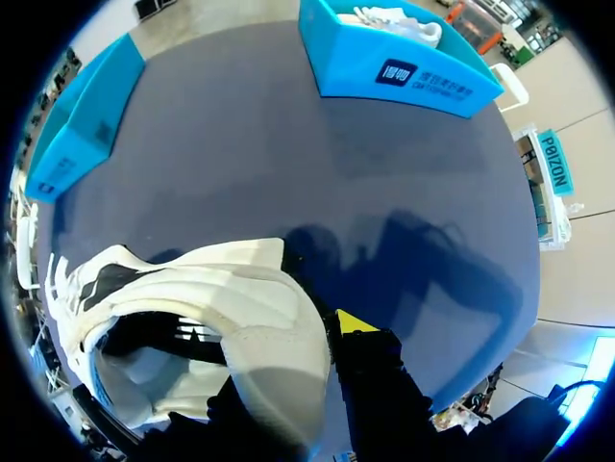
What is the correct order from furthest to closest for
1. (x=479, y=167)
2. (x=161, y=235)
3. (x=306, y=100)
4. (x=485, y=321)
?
(x=479, y=167), (x=485, y=321), (x=306, y=100), (x=161, y=235)

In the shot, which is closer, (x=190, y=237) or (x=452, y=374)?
(x=190, y=237)

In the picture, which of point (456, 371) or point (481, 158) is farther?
point (481, 158)

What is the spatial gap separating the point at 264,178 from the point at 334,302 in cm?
18.0

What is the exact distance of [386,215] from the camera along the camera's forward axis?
265mm

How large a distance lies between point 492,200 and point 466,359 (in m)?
0.34

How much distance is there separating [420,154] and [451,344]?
1.100 ft

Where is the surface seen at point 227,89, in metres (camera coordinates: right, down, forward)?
(-0.154, -0.242, 0.243)

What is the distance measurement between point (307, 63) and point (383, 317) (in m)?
0.44

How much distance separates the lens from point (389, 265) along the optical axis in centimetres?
26.0

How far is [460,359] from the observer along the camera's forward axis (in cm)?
27.2

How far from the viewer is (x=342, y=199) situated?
25.6cm

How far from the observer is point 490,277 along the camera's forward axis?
298 mm

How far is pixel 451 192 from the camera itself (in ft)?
0.95

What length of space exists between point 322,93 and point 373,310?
329mm

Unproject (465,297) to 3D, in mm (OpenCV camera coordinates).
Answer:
(257, 109, 280)

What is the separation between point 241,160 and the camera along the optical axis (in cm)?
23.9

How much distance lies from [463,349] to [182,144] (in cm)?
60.2

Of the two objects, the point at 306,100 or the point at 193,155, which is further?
the point at 306,100

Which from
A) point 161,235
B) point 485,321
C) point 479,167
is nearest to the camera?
point 161,235

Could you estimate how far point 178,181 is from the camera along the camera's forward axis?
0.729 ft

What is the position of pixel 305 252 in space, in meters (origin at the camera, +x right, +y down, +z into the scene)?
(-0.019, 0.019, 0.244)

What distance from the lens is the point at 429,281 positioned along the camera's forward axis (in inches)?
10.58
